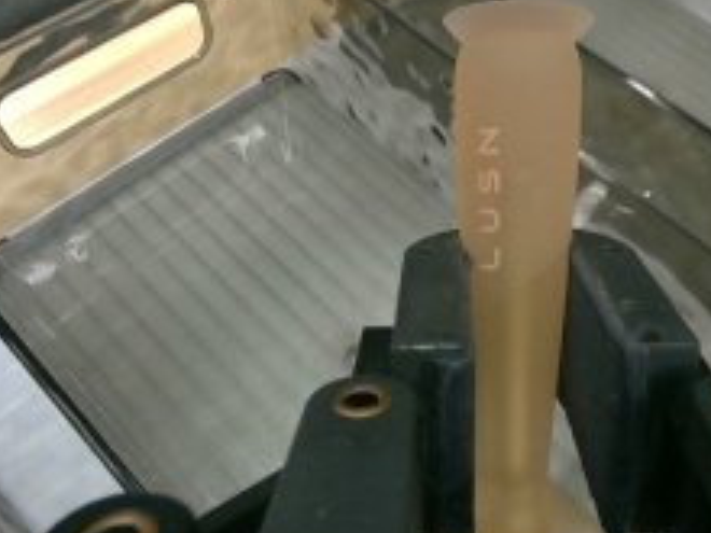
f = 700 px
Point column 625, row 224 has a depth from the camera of 21.1 centimeters.
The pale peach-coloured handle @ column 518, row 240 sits 8.0 centimeters from the camera.
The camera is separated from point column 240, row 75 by 31.3 centimeters.
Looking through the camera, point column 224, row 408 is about 25.1 centimeters away.
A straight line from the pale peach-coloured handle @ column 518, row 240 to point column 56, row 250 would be 24.1 centimeters long.
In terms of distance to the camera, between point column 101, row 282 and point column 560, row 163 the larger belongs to point column 101, row 282.
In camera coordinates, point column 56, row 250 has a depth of 28.2 centimeters.
